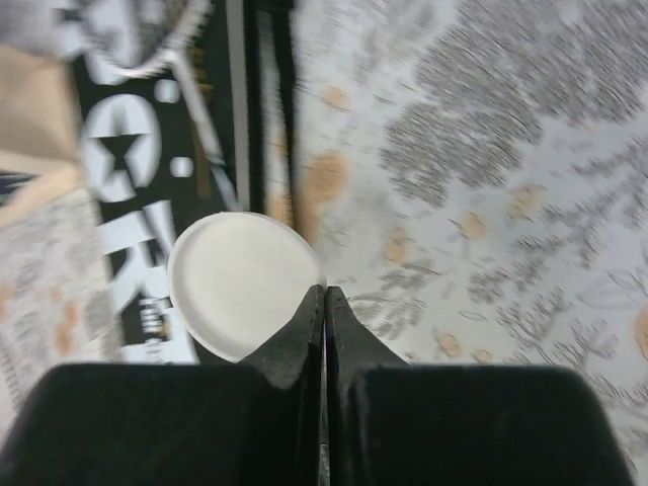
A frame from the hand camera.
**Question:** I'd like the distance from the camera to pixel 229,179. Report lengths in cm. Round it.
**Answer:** 28

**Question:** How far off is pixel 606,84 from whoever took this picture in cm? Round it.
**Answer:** 18

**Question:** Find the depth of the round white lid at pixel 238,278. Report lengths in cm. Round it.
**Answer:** 15

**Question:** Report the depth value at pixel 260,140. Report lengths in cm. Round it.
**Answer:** 28

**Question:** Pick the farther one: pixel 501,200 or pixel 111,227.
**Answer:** pixel 111,227

